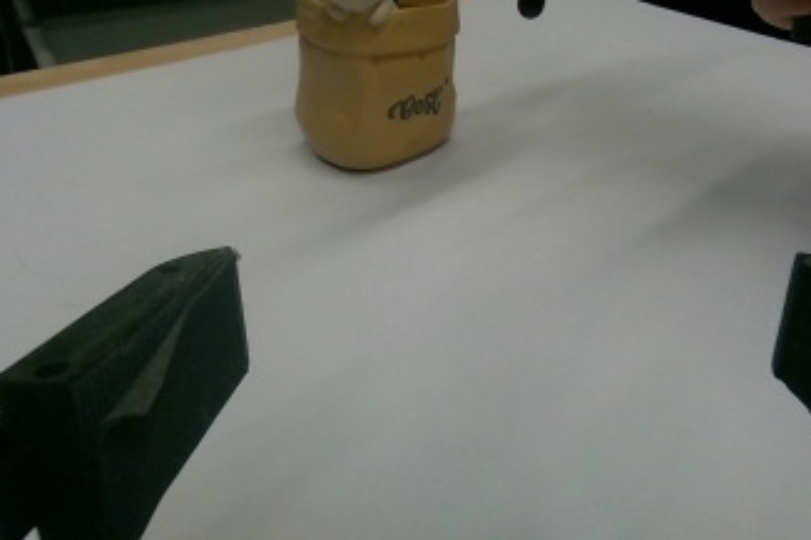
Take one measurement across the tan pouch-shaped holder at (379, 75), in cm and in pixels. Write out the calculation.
True span: about 7.4 cm
Opposite edges: (299, 57), (454, 57)
Span in the image = 454 - 299 = 155 px
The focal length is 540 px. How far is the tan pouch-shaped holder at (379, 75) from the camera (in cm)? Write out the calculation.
Depth = focal length * true span / span in the image = 540 * 7.4 / 155 = 25.8 cm
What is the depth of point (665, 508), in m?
0.147
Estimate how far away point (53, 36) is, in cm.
134.3
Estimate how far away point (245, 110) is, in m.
0.323
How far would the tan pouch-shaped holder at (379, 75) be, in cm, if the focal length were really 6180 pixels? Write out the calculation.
Depth = focal length * true span / span in the image = 6180 * 7.4 / 155 = 295.0 cm
